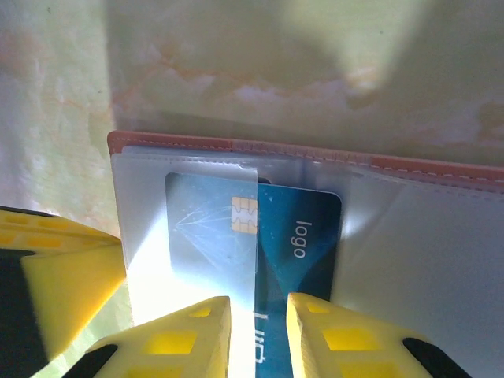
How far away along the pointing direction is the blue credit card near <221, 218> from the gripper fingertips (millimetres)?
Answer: Estimated 12 mm.
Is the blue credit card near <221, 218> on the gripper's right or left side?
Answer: Pretty sure it's left.
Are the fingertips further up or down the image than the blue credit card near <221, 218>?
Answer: The fingertips are further down in the image.
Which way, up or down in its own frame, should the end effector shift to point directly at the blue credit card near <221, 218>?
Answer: You'd move up.
